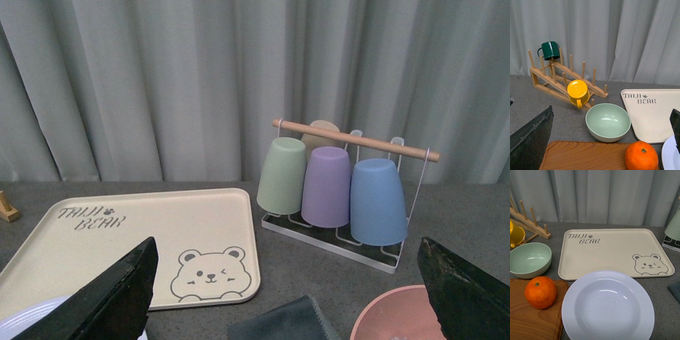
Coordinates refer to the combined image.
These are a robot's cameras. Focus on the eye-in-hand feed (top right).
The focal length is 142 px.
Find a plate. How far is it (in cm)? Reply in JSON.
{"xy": [668, 158], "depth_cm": 35.9}
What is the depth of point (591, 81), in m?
0.695
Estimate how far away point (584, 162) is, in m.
0.353
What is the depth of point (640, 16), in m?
0.560
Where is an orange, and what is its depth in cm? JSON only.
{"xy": [641, 156], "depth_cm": 30.7}
